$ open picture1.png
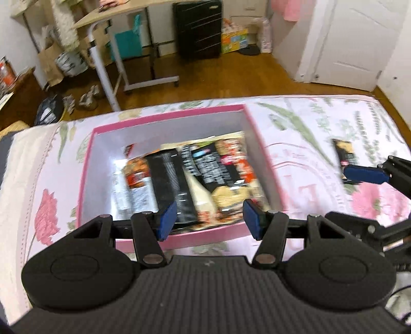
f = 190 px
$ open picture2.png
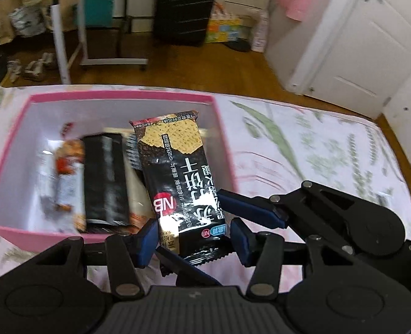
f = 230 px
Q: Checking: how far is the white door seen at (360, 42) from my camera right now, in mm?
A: 1005 millimetres
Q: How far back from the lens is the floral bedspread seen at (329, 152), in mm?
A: 475 millimetres
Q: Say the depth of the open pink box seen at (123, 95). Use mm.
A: 301 millimetres
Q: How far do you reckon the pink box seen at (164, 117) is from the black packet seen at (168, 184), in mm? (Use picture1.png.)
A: 132 millimetres
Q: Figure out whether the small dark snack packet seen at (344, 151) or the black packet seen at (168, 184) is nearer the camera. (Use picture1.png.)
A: the black packet
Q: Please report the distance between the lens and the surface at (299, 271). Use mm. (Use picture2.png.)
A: 313 millimetres
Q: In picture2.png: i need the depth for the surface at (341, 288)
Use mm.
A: 54 millimetres
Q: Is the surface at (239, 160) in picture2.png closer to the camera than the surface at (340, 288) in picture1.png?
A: no
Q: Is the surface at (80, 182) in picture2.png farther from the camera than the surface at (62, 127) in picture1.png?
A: no
